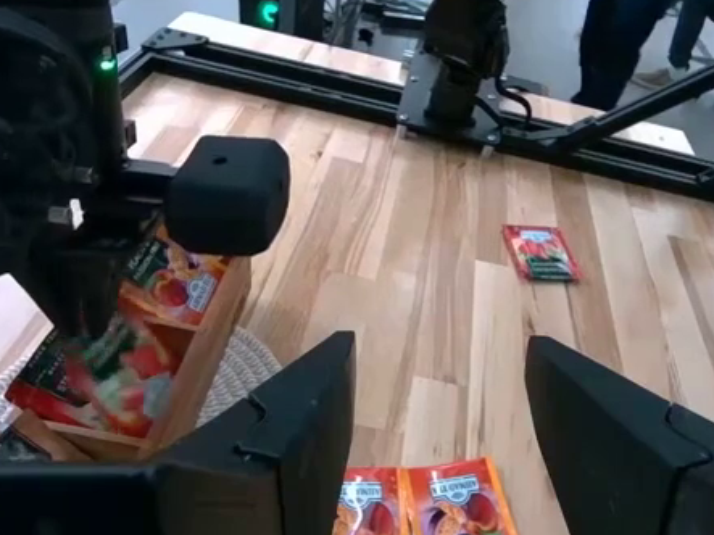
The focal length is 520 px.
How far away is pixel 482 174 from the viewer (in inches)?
23.33

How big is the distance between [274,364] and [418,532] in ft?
0.483

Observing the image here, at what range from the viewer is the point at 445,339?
0.422 m

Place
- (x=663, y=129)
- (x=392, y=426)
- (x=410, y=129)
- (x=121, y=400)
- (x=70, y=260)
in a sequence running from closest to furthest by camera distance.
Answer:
(x=70, y=260)
(x=121, y=400)
(x=392, y=426)
(x=410, y=129)
(x=663, y=129)

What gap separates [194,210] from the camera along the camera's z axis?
0.210 meters

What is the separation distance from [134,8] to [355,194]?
276.9 centimetres

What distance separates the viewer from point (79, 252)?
237 mm

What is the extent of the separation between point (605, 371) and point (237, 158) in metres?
0.186

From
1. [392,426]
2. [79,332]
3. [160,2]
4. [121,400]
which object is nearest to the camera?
[79,332]

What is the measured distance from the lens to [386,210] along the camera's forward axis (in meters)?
0.526

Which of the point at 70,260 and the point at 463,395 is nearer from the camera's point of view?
the point at 70,260

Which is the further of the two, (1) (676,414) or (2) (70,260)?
(2) (70,260)

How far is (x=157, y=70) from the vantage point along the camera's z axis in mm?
654

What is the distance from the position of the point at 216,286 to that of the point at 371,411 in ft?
0.462

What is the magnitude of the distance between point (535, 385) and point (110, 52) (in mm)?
203

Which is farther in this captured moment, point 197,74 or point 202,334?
point 197,74

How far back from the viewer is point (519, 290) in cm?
47.1

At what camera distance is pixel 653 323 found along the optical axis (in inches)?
18.13

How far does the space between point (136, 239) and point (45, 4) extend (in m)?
0.094

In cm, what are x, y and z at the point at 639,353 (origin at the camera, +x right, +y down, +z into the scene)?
(24.6, 7.5, 43.3)

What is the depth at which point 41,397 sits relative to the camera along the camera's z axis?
11.29 inches

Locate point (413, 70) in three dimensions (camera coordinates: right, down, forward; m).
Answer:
(0.077, -0.267, 0.703)

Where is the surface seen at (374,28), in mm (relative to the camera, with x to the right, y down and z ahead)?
(89, -1141, 2489)
